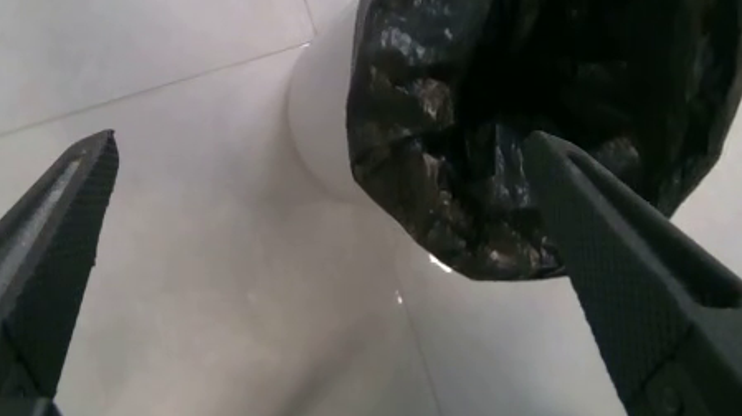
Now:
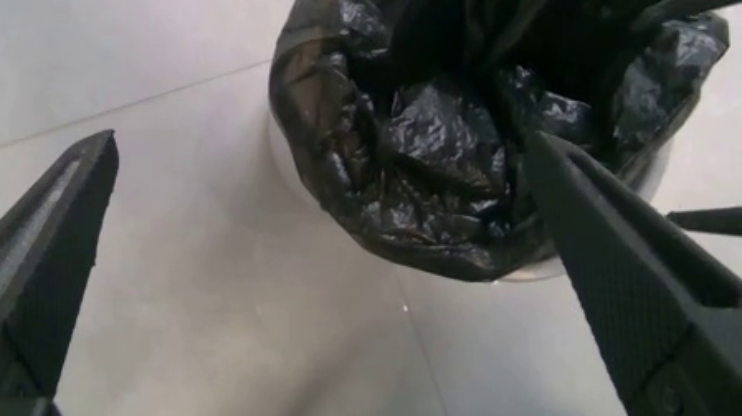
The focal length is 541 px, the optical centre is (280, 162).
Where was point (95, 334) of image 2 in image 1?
[90, 329]
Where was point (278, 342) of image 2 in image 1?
[276, 339]
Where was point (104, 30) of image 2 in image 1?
[103, 18]
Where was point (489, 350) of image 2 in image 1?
[487, 349]
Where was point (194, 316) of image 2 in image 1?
[191, 312]
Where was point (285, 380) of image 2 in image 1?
[282, 377]
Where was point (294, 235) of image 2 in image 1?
[294, 231]
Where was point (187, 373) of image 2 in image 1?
[184, 370]
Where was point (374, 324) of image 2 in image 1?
[372, 321]
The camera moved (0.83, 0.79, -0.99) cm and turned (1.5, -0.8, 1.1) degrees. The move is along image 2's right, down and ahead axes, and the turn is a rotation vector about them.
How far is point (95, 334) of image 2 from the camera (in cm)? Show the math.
Same point in image 1: (90, 329)
Lens distortion: small
Without the rotation = (90, 329) rotated by (-1.5, 0.8, -1.1) degrees = (100, 347)
Parallax in y = 347 - 334 = 13 px
Pixels from centre = 347 - 162 = 185 px
Depth = (focal length · move down - pixels from centre · move ahead) / parallax = (541 · 0.79 - 185 · (-0.99)) / 13 = (427.39 - (-183.15)) / 13 = 610.54 / 13 = 47.0 cm
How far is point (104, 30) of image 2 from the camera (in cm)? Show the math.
Same point in image 1: (103, 18)
Lens distortion: small
Without the rotation = (103, 18) rotated by (-1.5, 0.8, -1.1) degrees = (110, 37)
Parallax in y = 37 - 30 = 7 px, too small to triangulate
Depth by eye ≈ 48.4 cm
